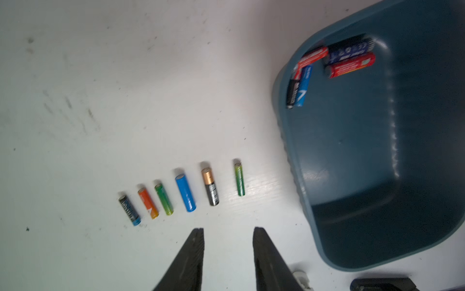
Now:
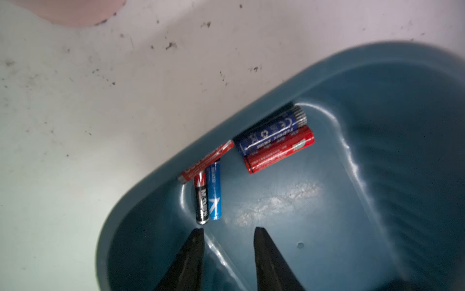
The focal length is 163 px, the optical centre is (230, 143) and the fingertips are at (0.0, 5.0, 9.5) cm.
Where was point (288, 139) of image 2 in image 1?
[359, 58]
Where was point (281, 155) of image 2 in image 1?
[353, 67]
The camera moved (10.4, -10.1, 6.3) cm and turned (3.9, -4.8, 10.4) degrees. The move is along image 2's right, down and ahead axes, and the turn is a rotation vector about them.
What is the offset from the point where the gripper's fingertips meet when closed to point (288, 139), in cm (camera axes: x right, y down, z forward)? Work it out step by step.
Same point in image 1: (359, 58)
Lens distortion: small, but non-square pixels can throw off triangulation
Estimated depth ≈ 10.7 cm
Right of the camera = (x - centre x) * depth / focal length = (288 - 230) * 10.7 / 163 = 3.8 cm
Down from the camera = (y - centre y) * depth / focal length = (139 - 143) * 10.7 / 163 = -0.3 cm
Offset = (right, down, depth) - fingertips = (3.8, -0.3, 10.7) - (0.0, 5.0, 9.5) = (3.8, -5.3, 1.2) cm
Would closing now pinch that exact spot? no
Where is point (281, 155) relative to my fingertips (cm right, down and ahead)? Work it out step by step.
Same point in image 1: (353, 67)
Lens distortion: small, but non-square pixels can throw off triangulation
Estimated depth ≈ 10.9 cm
Right of the camera = (x - centre x) * depth / focal length = (281 - 230) * 10.9 / 163 = 3.4 cm
Down from the camera = (y - centre y) * depth / focal length = (155 - 143) * 10.9 / 163 = 0.8 cm
Offset = (right, down, depth) - fingertips = (3.4, 0.8, 10.9) - (0.0, 5.0, 9.5) = (3.4, -4.2, 1.4) cm
Would closing now pinch that exact spot? no
